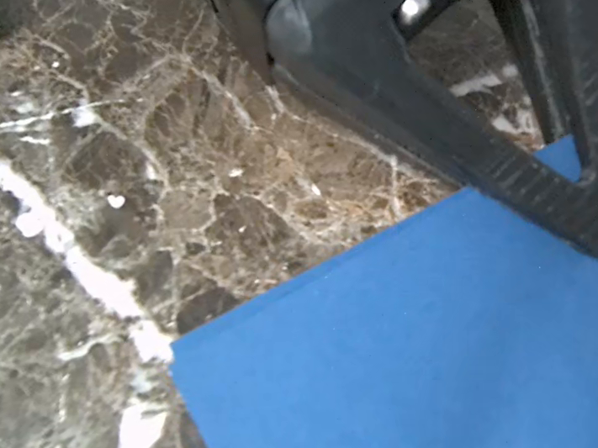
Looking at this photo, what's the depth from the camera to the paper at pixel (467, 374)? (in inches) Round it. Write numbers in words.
four inches
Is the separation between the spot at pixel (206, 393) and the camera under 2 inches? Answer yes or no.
no
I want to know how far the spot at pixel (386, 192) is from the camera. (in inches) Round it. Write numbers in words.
six inches
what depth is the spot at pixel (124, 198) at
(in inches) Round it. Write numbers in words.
six inches
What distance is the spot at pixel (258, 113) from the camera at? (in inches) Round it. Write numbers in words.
seven inches
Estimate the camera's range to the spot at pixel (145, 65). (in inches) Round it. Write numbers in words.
eight inches
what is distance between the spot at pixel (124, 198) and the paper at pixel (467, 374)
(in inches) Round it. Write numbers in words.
four inches
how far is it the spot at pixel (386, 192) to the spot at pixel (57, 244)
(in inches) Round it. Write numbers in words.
three inches
